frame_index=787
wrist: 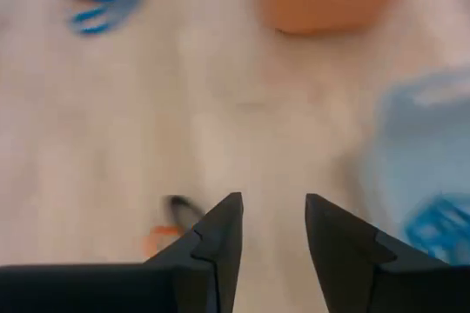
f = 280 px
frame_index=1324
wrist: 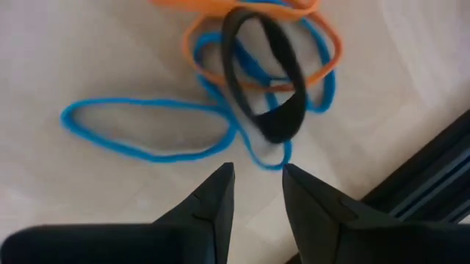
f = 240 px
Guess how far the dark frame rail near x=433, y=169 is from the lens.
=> 164 mm
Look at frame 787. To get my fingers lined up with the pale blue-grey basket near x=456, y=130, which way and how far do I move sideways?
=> Right: 163 mm
